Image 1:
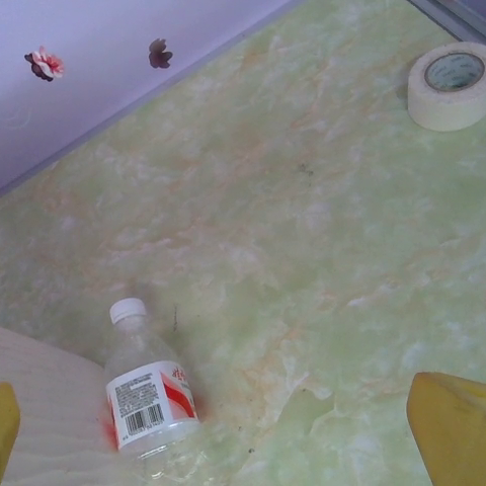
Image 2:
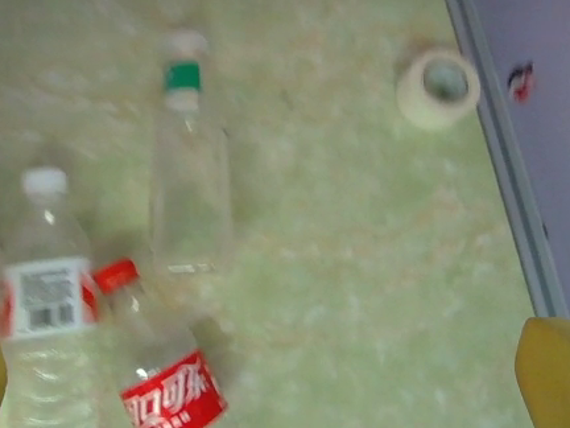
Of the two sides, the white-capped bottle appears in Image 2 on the left.
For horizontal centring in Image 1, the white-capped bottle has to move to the right.
